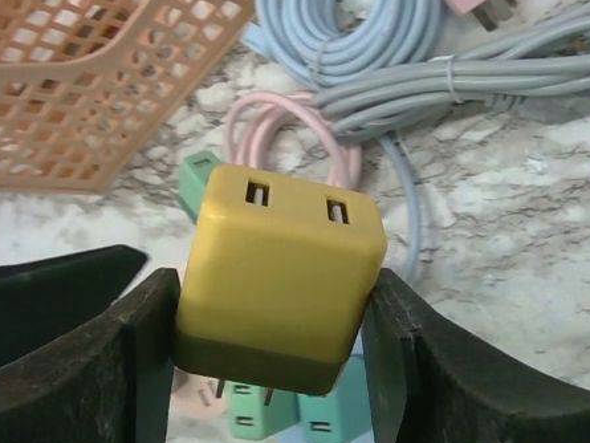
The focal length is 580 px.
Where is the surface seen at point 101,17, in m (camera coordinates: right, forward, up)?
(-0.156, 0.459, 0.164)

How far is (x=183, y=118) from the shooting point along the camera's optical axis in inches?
18.19

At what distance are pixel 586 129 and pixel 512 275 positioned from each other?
0.09 meters

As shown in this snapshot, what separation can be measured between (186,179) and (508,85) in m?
0.23

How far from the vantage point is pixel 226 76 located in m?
0.44

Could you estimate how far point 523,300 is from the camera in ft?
1.03

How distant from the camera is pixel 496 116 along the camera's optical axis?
321 millimetres

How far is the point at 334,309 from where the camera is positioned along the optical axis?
0.12 metres

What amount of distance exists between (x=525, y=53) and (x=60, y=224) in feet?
1.48

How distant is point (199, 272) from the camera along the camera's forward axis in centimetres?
12.0

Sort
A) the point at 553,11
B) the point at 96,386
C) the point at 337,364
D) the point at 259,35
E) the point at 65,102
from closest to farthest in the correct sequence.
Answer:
the point at 96,386 → the point at 337,364 → the point at 553,11 → the point at 259,35 → the point at 65,102

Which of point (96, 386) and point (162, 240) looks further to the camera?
point (162, 240)

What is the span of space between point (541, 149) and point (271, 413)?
21.0 cm

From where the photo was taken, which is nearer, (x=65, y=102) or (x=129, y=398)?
(x=129, y=398)

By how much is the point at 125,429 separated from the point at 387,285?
6.1 cm

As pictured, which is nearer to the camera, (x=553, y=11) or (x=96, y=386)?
(x=96, y=386)

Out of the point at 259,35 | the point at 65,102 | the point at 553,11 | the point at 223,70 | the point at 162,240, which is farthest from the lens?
the point at 162,240

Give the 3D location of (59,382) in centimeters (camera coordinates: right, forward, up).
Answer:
(-3.1, 7.7, -2.1)

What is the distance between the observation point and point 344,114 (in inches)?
12.97

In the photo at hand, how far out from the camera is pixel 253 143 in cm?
39.8

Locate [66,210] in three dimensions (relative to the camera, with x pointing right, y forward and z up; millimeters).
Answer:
(-220, 555, 11)

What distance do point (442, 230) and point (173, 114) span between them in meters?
0.24

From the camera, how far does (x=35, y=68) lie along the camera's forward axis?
1.176 feet
